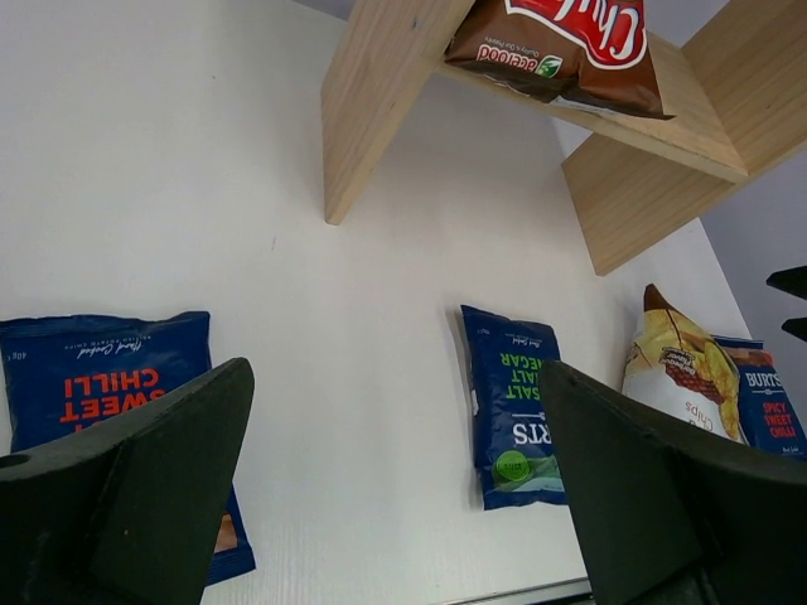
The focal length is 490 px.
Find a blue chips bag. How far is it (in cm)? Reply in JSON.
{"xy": [513, 454], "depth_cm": 45.0}
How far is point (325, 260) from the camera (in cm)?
48.4
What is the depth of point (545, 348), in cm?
52.9
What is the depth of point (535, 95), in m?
0.349
